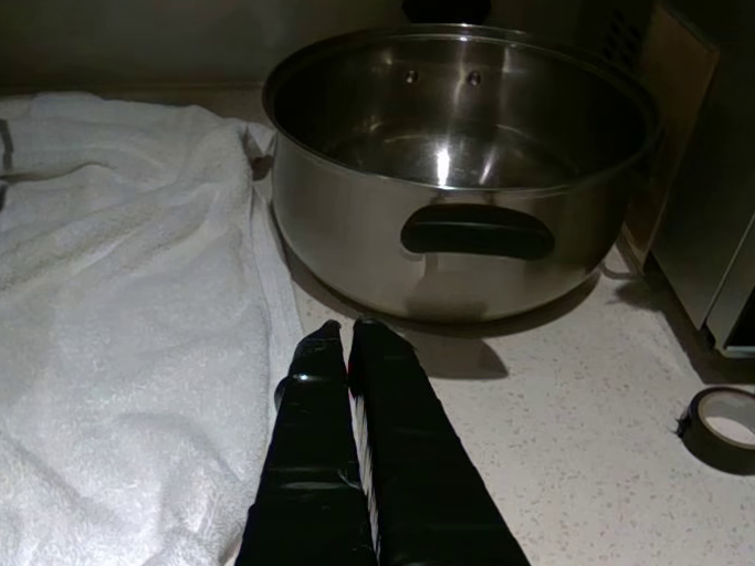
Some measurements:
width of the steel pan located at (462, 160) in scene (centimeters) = 21
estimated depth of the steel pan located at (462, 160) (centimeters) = 55
